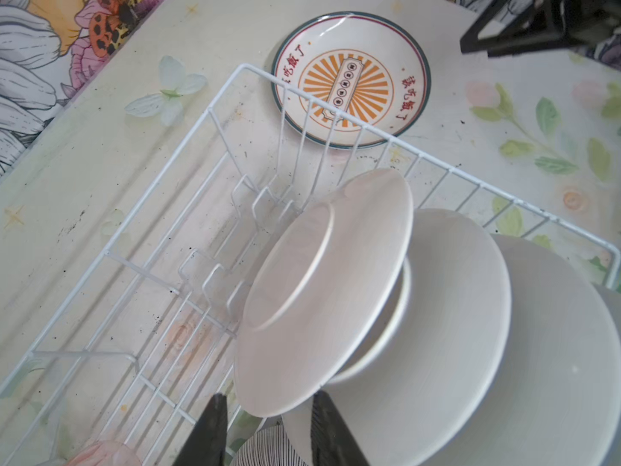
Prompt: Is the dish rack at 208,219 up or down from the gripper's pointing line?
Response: down

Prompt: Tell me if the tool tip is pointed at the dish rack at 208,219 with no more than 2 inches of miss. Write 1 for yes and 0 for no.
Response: 0

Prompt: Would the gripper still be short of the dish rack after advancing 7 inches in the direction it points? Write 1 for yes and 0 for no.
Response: 1

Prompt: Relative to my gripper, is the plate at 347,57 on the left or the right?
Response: right

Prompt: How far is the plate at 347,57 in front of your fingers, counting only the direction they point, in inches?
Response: approximately 15.6 inches

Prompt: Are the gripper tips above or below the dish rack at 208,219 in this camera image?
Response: below

